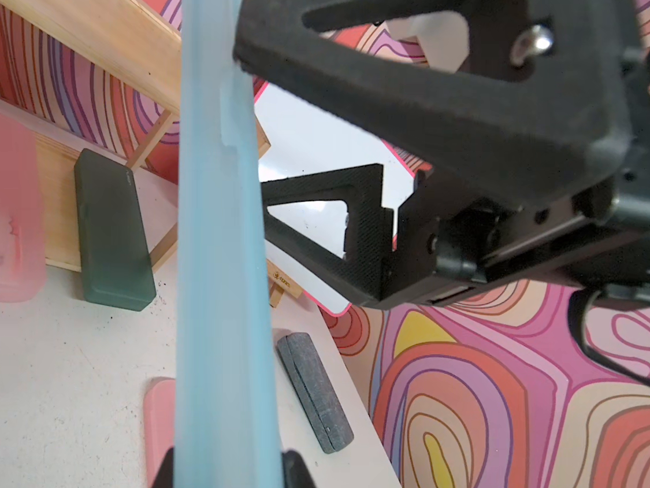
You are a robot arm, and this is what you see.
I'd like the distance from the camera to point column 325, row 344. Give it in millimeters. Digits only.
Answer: 729
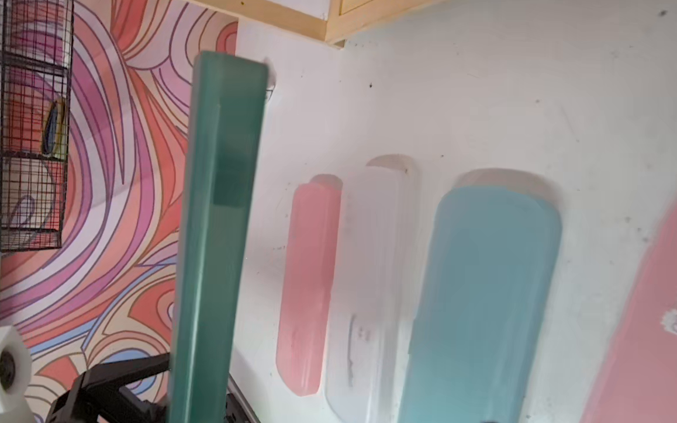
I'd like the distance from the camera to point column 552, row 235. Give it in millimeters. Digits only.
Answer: 239
